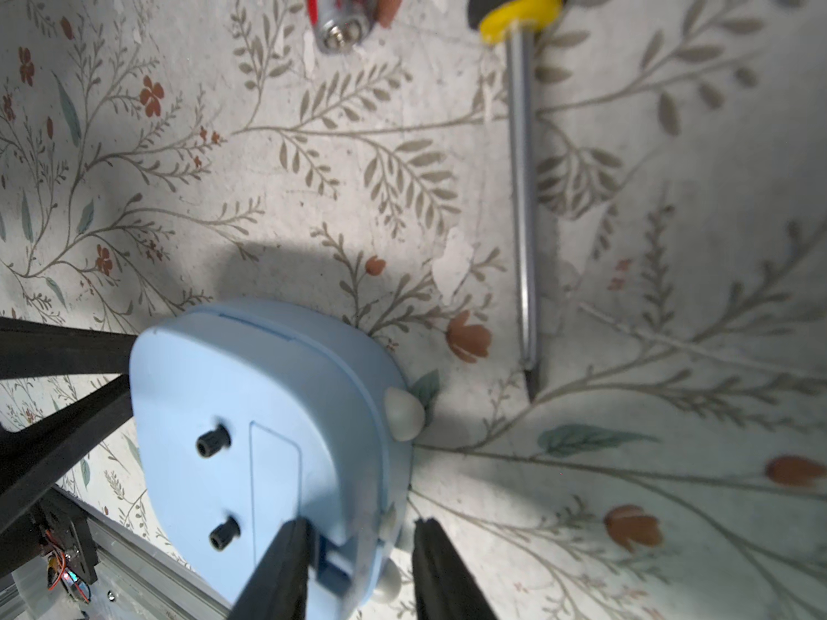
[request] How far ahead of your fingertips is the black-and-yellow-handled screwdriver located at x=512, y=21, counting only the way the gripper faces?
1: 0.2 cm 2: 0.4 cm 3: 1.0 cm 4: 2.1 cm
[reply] 4: 2.1 cm
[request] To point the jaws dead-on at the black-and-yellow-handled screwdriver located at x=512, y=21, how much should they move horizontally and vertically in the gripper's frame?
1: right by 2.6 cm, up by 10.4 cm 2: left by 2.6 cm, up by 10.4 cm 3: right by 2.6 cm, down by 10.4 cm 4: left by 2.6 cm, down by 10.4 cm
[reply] 1: right by 2.6 cm, up by 10.4 cm
